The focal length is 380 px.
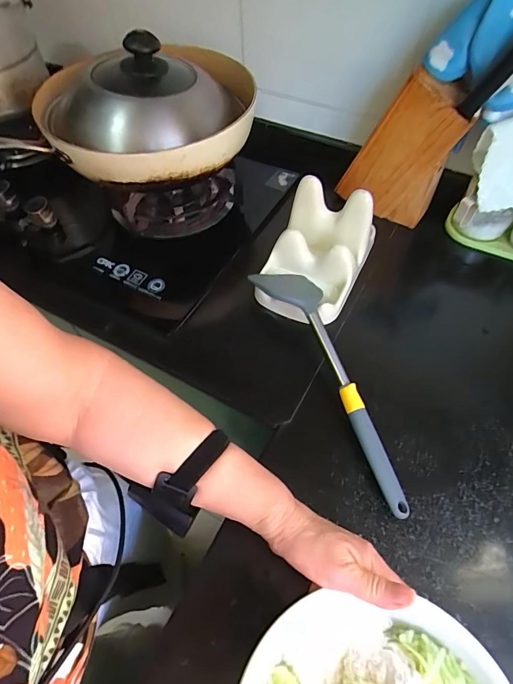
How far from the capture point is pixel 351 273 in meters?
0.547

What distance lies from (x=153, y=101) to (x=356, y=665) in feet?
2.165

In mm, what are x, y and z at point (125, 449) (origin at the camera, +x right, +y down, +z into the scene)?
(-107, 89, 313)

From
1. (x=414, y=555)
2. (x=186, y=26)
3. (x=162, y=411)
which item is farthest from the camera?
(x=186, y=26)

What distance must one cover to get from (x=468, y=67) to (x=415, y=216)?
7.89 inches

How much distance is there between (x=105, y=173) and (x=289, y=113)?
39.5 cm

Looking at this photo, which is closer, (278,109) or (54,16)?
(278,109)

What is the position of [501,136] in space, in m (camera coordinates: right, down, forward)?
(0.321, -0.271, 0.503)

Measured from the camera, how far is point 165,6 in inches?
32.54

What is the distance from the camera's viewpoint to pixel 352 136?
763 millimetres

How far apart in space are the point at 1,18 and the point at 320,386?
83.1 centimetres

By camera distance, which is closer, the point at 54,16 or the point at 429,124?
the point at 429,124

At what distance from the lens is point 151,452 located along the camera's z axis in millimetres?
317

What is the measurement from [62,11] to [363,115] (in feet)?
2.527

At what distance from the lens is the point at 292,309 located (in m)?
0.534

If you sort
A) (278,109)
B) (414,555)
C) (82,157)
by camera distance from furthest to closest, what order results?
(278,109), (82,157), (414,555)

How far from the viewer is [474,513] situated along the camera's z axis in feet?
1.333

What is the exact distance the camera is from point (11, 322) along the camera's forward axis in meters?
0.234

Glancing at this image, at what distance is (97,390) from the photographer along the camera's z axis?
30.2 centimetres

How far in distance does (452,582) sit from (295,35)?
79.1 cm

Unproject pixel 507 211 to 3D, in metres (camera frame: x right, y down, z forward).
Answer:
(0.371, -0.194, 0.566)

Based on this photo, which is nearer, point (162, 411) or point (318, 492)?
point (162, 411)

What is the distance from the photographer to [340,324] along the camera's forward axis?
1.802 ft
